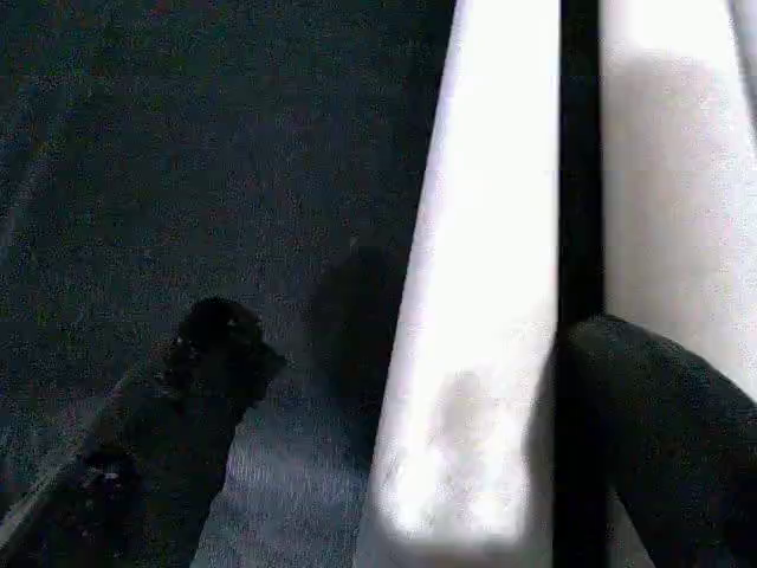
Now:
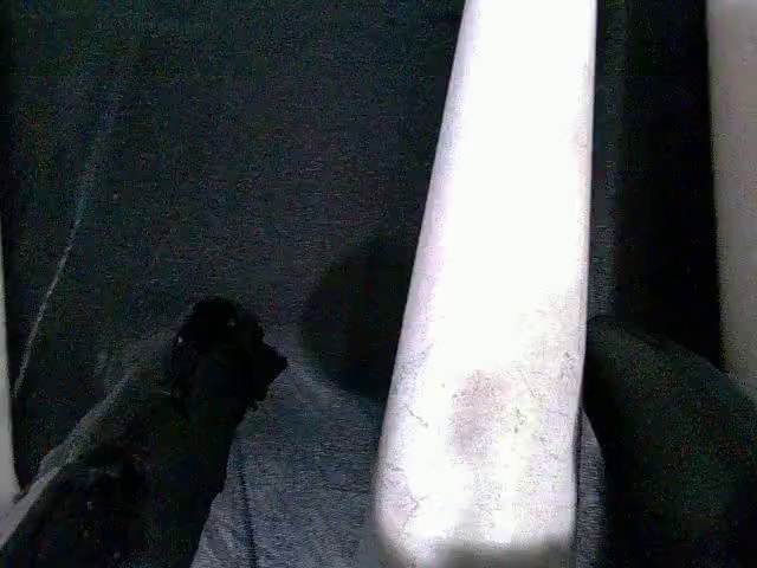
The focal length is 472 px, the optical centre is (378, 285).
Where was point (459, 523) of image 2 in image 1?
moved
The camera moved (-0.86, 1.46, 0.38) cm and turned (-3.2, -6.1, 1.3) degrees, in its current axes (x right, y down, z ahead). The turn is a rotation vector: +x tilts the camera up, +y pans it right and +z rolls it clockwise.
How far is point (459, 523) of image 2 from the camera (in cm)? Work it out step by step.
Same point in image 1: it moved, so can't triangulate
Estimated depth ≈ 7.5 cm
